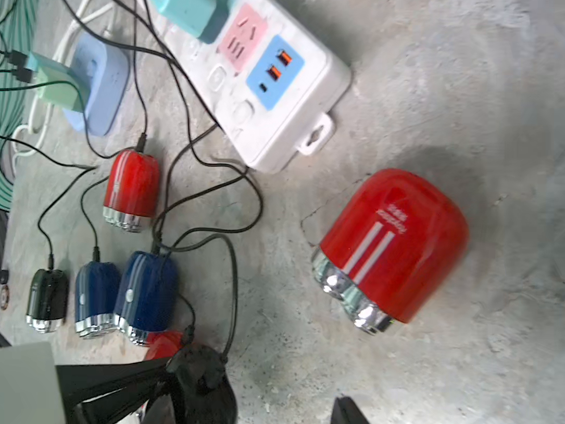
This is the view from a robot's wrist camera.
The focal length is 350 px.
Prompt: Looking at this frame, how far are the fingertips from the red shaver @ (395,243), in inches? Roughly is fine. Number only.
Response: 4

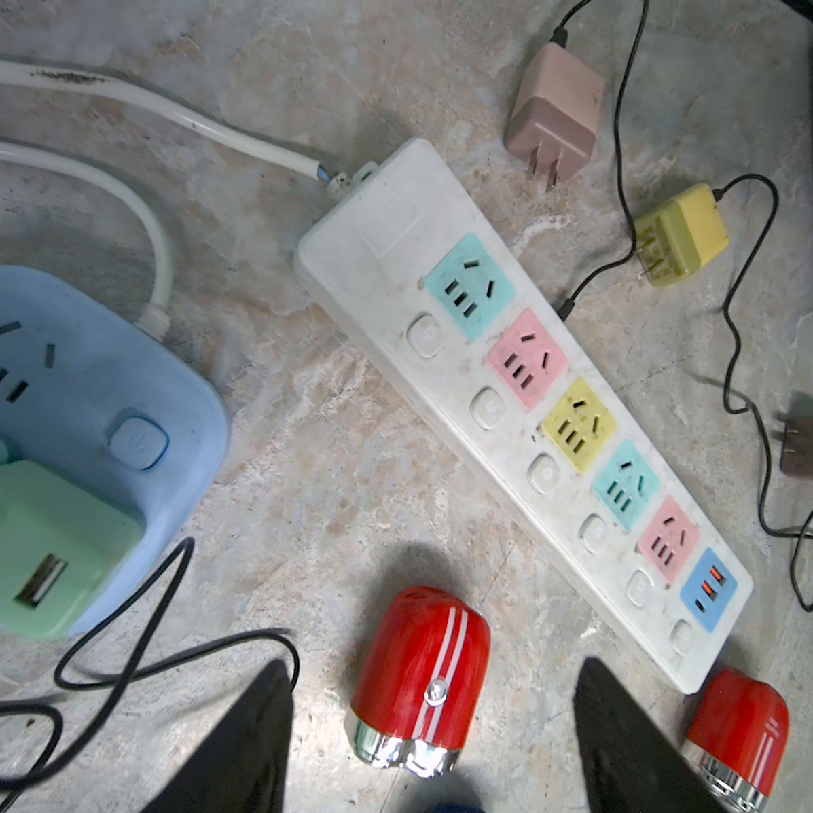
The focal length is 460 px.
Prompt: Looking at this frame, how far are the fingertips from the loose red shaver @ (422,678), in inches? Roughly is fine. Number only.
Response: 5

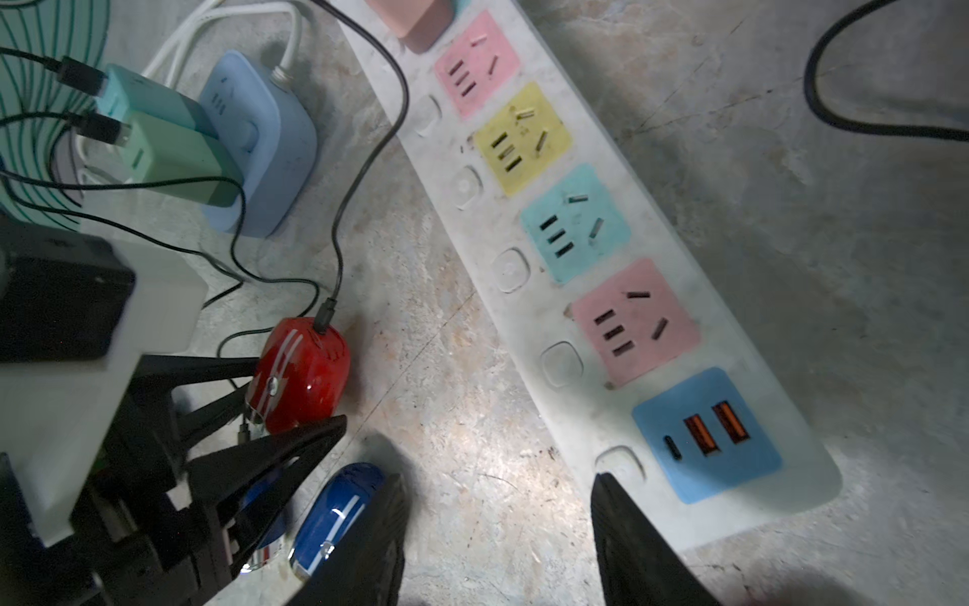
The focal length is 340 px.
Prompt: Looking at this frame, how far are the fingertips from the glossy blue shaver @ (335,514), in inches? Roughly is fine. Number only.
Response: 6

